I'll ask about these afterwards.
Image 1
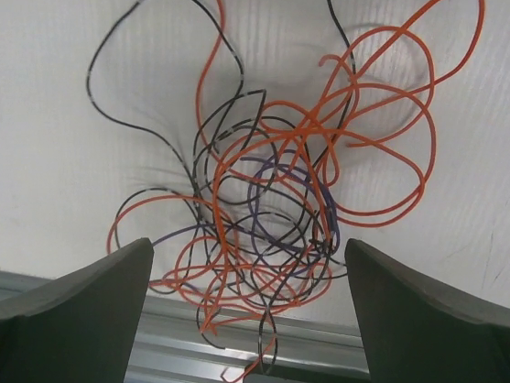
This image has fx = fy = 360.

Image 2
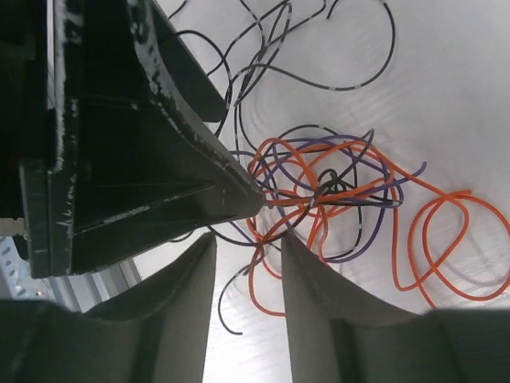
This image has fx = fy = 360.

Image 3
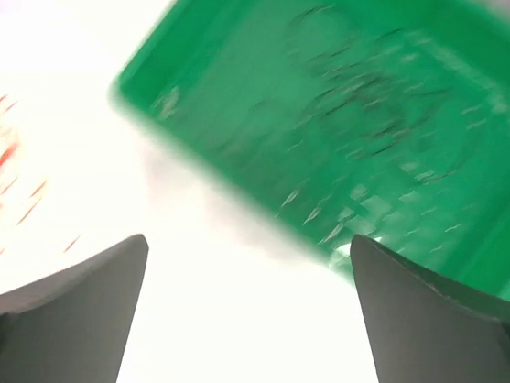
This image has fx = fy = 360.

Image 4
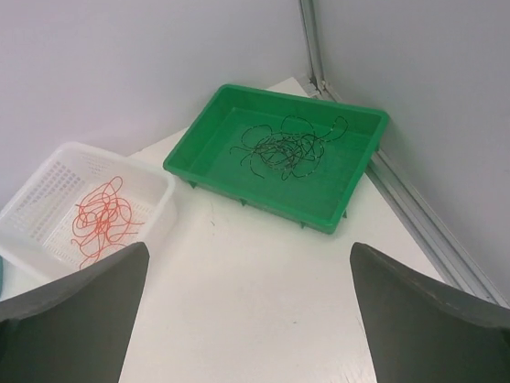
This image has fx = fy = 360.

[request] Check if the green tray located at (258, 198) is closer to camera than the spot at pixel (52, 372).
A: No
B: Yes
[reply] A
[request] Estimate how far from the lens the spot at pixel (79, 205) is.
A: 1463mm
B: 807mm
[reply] B
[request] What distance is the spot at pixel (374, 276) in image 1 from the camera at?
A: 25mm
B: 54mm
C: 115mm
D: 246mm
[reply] C
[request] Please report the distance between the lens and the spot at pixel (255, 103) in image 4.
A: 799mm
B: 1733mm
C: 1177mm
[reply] A
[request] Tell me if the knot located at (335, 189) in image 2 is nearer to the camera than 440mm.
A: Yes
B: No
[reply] A
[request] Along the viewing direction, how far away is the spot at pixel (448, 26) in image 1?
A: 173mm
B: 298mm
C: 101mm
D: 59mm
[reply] A
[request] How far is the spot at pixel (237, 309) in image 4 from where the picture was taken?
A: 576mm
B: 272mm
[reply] A
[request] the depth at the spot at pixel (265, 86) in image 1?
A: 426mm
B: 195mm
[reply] B
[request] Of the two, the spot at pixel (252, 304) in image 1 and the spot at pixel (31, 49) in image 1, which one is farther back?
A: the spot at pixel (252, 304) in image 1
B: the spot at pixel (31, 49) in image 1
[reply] A
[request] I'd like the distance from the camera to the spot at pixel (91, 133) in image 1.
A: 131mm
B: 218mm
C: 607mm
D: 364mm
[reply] B
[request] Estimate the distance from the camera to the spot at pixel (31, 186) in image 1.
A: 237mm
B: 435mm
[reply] A
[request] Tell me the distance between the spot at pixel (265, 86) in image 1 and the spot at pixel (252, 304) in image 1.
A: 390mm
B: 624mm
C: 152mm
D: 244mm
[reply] C
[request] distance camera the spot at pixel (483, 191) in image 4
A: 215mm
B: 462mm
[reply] B
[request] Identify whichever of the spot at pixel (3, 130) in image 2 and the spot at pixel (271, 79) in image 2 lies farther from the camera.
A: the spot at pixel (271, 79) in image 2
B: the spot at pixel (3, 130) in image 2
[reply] A
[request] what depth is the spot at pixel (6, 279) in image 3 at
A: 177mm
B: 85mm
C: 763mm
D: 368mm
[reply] D
